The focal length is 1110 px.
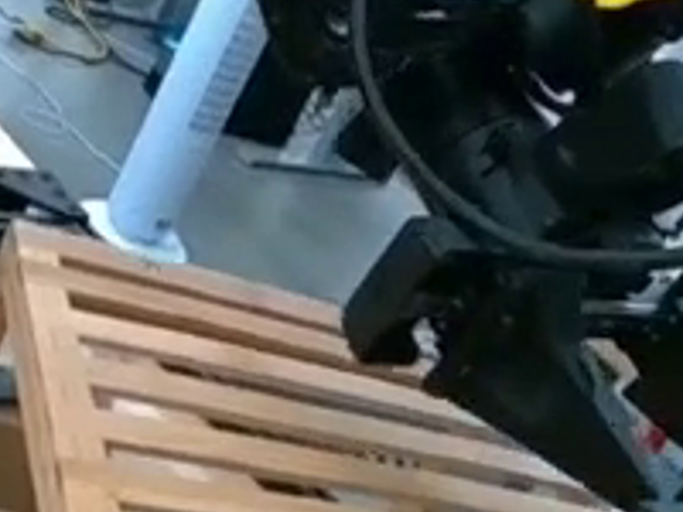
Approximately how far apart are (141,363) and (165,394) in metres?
0.020

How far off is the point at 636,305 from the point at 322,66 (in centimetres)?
14.5

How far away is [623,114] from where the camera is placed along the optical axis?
0.392 meters

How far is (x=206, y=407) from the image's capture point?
1.199 ft

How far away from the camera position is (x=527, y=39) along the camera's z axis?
434 millimetres

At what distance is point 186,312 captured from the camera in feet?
1.356

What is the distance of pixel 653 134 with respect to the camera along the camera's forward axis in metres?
0.384

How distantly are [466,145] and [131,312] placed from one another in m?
0.139

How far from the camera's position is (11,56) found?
133.58 inches

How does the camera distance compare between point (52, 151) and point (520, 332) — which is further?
point (52, 151)

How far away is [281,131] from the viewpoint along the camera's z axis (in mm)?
3666

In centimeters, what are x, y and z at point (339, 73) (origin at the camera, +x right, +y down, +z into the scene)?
(-0.3, -6.7, 43.0)

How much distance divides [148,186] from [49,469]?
235.2 centimetres

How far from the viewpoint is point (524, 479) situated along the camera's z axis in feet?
1.436

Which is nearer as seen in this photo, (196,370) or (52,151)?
(196,370)

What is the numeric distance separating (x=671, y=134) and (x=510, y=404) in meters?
0.101

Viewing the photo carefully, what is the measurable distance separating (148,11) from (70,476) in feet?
13.545

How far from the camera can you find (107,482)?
1.001 feet

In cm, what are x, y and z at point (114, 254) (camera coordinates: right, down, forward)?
(-8.9, -0.1, 42.9)

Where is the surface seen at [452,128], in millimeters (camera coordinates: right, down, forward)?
(40, -47, 436)
